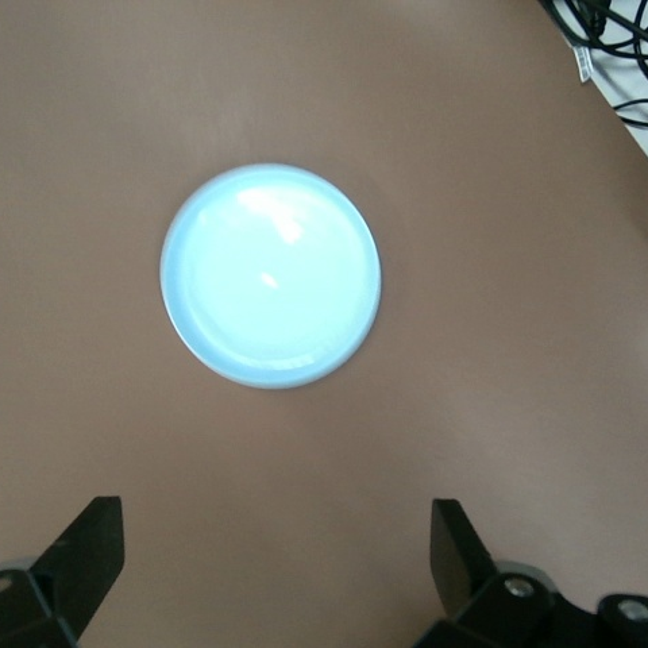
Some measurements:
Find the gripper displacement, left-right and up-down in the camera view, that aligns it with the blue plate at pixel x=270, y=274.
A: left: 2.4 cm / up: 8.4 cm B: left: 2.4 cm / down: 8.4 cm C: right: 2.4 cm / up: 8.4 cm D: right: 2.4 cm / down: 8.4 cm
=> A: left: 2.4 cm / up: 8.4 cm
The blue plate: still ahead of the fingertips after they advance 20 cm in the direction they face?
A: No B: Yes
=> B: Yes
